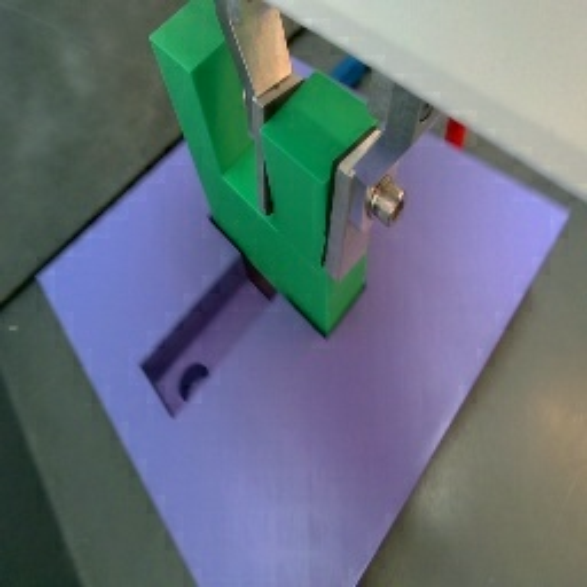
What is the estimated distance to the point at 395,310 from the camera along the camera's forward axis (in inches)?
7.30

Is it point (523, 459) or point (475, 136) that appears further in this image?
point (475, 136)

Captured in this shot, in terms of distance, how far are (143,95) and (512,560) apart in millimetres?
384

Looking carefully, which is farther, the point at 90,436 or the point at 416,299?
the point at 90,436

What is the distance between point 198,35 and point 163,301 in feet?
0.36

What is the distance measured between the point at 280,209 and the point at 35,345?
24.1 centimetres

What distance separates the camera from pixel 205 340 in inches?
8.61

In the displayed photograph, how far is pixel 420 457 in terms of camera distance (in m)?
0.15

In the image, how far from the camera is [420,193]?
0.22 metres

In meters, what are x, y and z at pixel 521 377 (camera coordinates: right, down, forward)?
(0.142, 0.037, 0.214)

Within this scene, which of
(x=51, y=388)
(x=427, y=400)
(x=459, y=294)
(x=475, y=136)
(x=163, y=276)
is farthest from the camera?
(x=475, y=136)

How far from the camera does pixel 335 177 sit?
114 mm

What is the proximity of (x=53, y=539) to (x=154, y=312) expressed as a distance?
116mm

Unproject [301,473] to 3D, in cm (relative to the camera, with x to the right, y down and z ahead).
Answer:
(0.7, 5.9, 15.8)

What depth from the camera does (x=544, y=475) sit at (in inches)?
7.49

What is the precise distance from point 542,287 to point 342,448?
17.3 centimetres

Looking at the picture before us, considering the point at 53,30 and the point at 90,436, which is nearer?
the point at 90,436

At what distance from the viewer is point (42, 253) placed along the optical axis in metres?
0.31

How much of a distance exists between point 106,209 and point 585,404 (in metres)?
0.38

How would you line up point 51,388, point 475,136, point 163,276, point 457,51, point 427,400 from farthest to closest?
point 475,136 > point 51,388 > point 163,276 > point 427,400 > point 457,51

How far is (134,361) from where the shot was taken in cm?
19.5

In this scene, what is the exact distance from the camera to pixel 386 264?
198mm

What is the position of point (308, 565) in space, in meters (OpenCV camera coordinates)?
(0.009, 0.081, 0.143)
